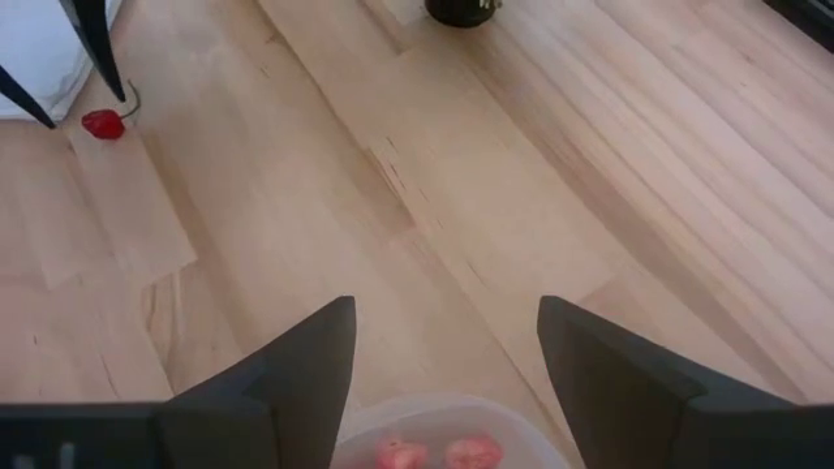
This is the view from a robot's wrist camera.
What move in the plane at right angles to the fingers makes the tool tip face the small pink round fruit at <471, 450> head-on?
Answer: Slide 0.022 metres right and 0.139 metres down.
distance camera the small pink round fruit at <471, 450>
Answer: Depth: 0.235 metres.
